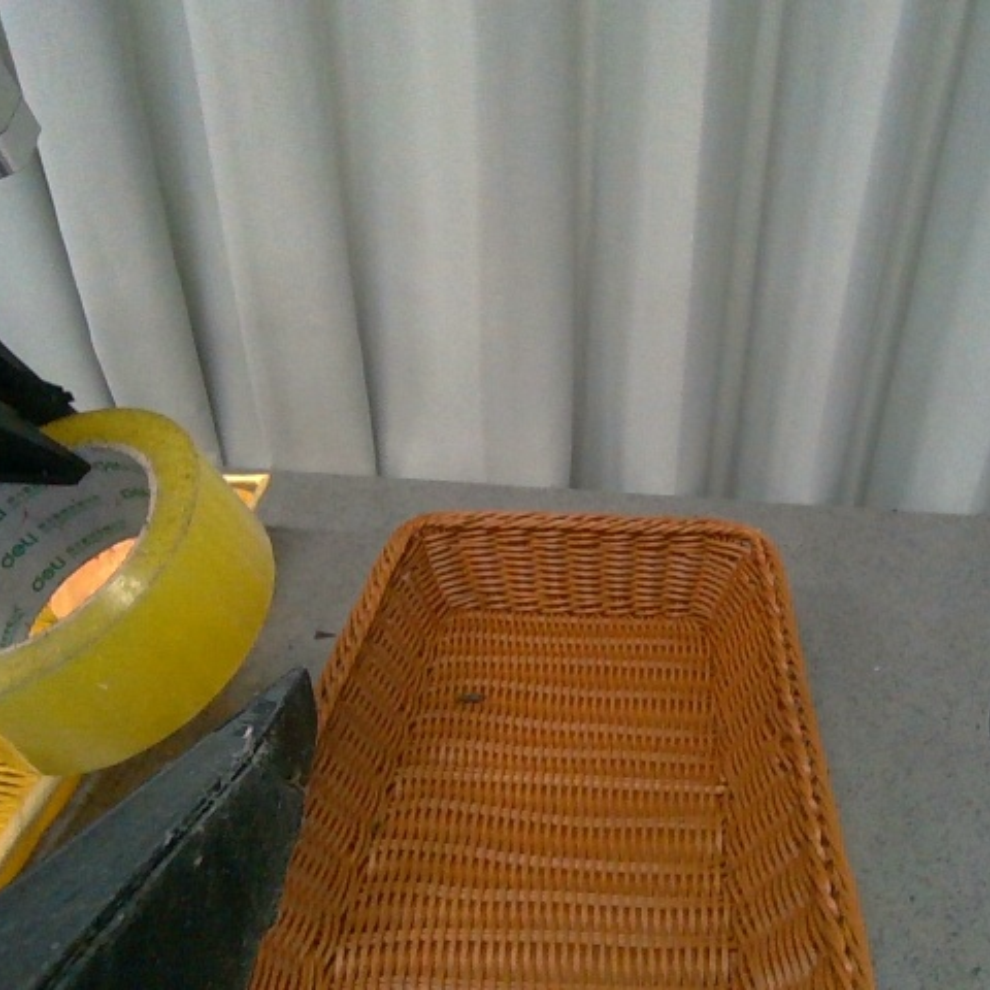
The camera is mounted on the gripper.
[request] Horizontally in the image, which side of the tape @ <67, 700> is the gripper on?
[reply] right
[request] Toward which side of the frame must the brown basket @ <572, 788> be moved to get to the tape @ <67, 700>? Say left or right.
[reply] left
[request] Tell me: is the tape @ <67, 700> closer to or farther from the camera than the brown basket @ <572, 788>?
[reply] closer
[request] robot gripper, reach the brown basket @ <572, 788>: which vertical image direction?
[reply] down
